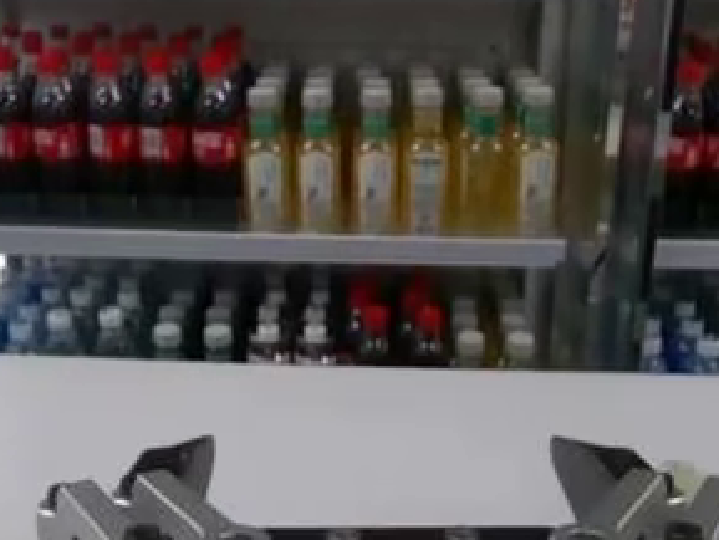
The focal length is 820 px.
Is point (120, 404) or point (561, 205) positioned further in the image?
point (561, 205)

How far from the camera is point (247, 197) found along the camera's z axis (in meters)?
1.113

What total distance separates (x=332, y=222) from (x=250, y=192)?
11.9 cm

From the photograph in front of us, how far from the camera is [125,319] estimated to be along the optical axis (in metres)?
1.183

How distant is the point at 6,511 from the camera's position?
43.9 cm

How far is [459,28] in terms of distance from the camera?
1.349 meters

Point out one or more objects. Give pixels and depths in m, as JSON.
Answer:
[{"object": "bottle shelves", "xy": [262, 247], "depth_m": 1.099}]

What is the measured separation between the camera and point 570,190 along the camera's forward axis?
109.9cm

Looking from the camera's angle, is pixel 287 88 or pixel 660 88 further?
pixel 287 88

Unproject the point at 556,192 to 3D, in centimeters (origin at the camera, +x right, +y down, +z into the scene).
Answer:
(26.6, -10.5, 111.2)

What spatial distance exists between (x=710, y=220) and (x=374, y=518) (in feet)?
2.800

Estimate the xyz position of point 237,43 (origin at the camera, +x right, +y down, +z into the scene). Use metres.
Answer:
(-0.180, -0.332, 1.181)

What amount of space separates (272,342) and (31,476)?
70.5 centimetres

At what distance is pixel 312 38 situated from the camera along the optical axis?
1342 millimetres

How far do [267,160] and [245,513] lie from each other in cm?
70.4

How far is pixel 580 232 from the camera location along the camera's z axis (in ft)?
3.488

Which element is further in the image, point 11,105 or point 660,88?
point 11,105

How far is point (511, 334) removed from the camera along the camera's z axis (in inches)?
46.42
